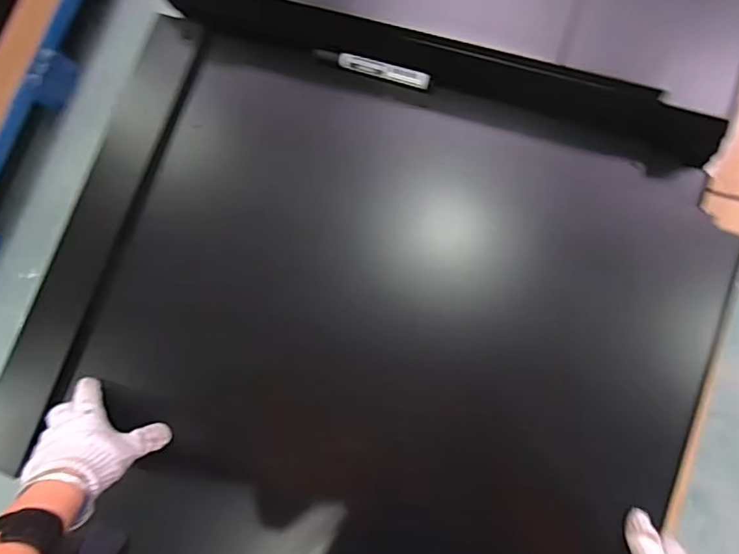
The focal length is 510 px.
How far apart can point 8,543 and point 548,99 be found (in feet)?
2.202

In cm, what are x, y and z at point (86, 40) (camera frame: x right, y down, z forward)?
(-69.3, -58.2, 130.9)

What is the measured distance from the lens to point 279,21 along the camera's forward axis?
65.0 centimetres

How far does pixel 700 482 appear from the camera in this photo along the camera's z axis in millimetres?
1051

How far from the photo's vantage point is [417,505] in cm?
63.1

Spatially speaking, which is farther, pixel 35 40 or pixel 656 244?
pixel 35 40

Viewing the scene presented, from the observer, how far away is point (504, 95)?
2.107 feet

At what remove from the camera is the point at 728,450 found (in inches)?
40.59

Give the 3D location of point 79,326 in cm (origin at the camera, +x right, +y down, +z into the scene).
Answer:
(-33.1, 5.7, 61.2)

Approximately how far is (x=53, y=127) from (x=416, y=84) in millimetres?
1165

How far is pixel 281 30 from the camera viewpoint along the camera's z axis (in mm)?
656

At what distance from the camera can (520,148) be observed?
2.150 ft

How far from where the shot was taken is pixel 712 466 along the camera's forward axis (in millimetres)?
1045

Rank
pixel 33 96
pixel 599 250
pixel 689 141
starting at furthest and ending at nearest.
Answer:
pixel 33 96
pixel 599 250
pixel 689 141

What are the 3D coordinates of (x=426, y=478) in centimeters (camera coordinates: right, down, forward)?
(7.3, 25.4, 64.1)

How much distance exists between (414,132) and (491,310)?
0.864ft

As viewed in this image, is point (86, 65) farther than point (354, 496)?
Yes

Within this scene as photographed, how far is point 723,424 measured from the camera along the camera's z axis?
3.424 feet

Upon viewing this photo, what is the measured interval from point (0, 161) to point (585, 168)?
1.281m

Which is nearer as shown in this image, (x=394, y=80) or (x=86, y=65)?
(x=394, y=80)

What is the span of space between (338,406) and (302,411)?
0.155 feet

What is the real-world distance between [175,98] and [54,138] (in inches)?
36.99

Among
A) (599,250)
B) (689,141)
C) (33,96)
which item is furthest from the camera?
(33,96)
